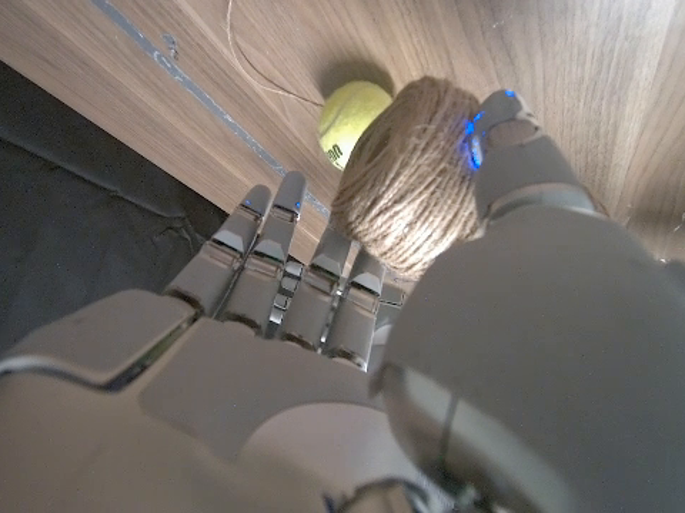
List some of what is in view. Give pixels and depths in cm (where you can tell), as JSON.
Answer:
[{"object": "spool", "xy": [411, 180]}, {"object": "ball", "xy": [351, 117], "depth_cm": 24.7}]

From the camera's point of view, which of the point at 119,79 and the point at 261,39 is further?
the point at 119,79

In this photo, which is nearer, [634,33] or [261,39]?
[634,33]

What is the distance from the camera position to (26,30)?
314 mm

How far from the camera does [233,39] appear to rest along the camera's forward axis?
0.870ft

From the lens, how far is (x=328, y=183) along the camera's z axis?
440mm

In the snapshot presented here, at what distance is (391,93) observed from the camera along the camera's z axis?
27.7 cm

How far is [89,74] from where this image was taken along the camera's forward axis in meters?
0.356

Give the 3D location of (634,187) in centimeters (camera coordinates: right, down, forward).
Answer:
(25.3, -5.5, 30.8)

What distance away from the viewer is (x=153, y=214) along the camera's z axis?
539mm

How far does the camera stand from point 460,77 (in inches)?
9.83

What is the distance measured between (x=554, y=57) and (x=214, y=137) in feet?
1.181

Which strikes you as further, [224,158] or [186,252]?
[186,252]

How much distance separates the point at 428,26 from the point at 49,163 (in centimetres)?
51.8

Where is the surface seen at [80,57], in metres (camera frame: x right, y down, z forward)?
(-0.293, -0.205, 0.331)

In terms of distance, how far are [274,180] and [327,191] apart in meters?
0.083

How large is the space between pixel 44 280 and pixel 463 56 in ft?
1.868

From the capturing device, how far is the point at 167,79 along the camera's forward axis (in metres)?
0.330
